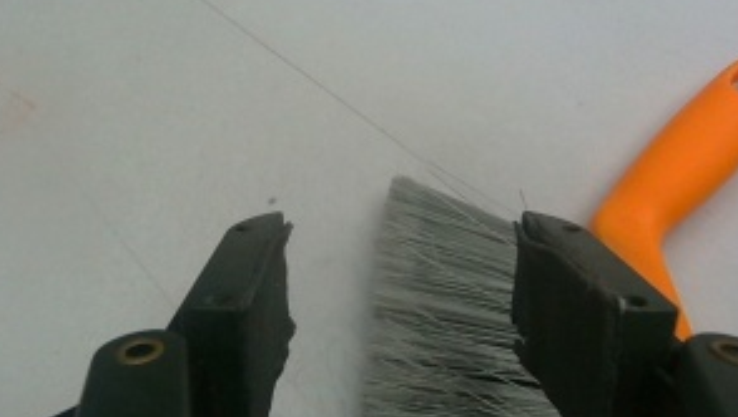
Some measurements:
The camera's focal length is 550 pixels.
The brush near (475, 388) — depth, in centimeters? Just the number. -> 14.2
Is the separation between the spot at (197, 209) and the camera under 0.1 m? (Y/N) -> N.
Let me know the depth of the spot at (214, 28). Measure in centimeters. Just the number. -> 23.4
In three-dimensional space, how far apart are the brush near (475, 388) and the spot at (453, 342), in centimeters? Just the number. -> 1.3
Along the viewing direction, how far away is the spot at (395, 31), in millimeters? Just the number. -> 229
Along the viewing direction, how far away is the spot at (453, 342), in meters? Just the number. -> 0.150
